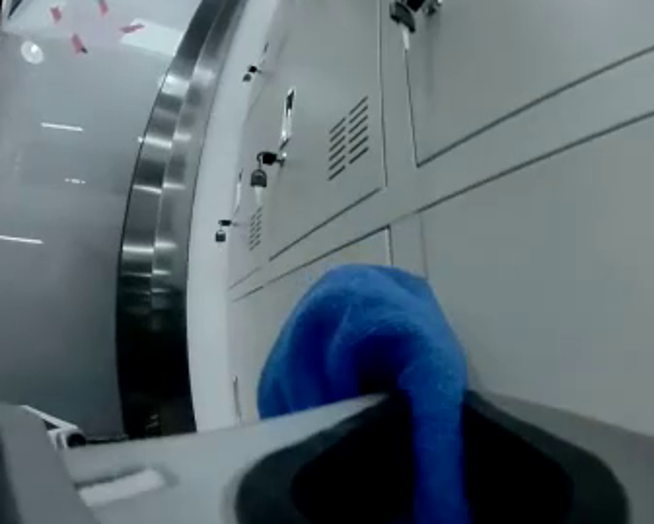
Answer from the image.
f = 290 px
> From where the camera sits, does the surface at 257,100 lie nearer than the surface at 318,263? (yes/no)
No.
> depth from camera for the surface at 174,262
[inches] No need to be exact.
~27 inches.
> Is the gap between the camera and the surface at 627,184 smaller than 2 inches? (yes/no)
No.
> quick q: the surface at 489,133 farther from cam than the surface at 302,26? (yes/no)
No.
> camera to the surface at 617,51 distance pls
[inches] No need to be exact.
~3 inches.
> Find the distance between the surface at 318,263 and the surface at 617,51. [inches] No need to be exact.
~11 inches.
